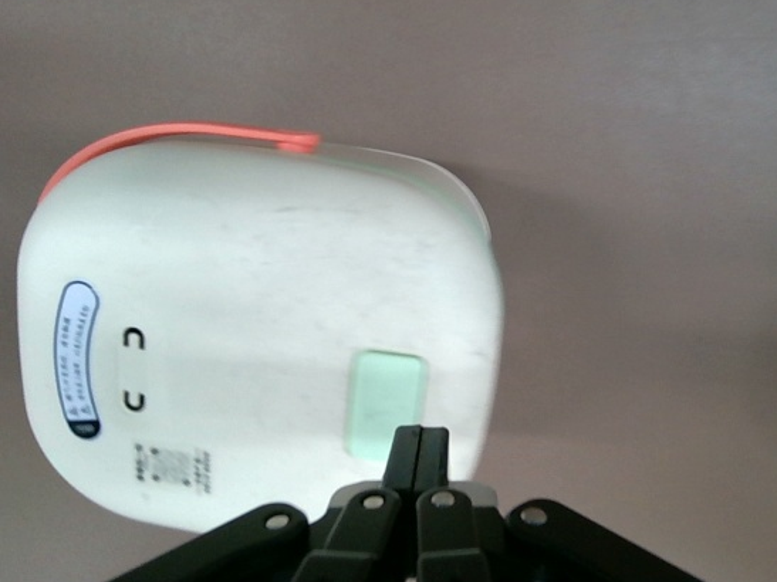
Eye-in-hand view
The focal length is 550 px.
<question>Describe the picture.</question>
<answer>A black gripper is over a white rounded appliance with a coral handle, a pale green button and a label, on a plain greyish surface.</answer>
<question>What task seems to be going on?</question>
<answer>The gripper seems to be reaching toward the green button on the white appliance.</answer>
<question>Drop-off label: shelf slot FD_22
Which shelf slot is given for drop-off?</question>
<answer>Shelf slot FD_22</answer>
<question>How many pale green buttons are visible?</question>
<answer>One</answer>
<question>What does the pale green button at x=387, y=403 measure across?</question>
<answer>0.028 metres</answer>
